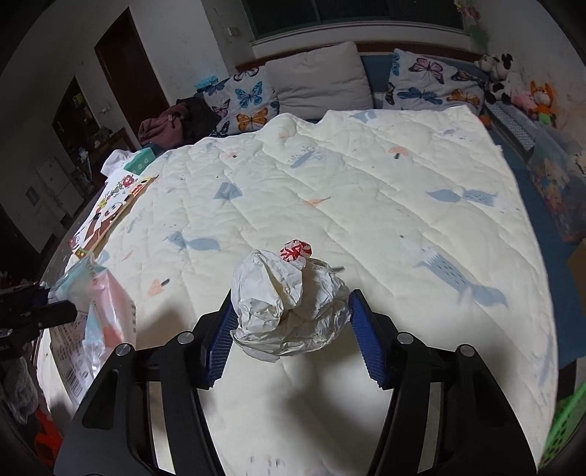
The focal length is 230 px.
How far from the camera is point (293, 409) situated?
11.6 cm

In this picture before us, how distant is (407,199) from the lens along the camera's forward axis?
0.690 ft

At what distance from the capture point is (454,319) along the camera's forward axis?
0.12 meters

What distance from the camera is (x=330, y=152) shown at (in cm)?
30.0

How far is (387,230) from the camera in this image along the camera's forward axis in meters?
0.19

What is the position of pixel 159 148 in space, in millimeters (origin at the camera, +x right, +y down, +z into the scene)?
(-993, -648, 1345)

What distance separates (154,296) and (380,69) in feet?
4.85

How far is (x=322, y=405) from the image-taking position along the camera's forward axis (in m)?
0.12

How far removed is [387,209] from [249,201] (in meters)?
0.16

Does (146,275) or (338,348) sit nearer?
(338,348)

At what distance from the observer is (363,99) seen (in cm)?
109.4

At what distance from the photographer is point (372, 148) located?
28.1 centimetres

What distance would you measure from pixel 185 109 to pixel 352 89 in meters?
1.20

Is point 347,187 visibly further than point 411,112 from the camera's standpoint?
No

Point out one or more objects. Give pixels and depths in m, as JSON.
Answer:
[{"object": "cream quilted bedspread", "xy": [366, 190], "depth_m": 0.233}, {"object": "crumpled white paper wad", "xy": [289, 300], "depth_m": 0.096}]

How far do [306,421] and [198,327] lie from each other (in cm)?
9.8

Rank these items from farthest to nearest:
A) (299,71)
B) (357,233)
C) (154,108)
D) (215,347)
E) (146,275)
1. (154,108)
2. (299,71)
3. (146,275)
4. (357,233)
5. (215,347)

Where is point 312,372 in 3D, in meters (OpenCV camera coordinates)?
(0.012, 0.092, 0.132)
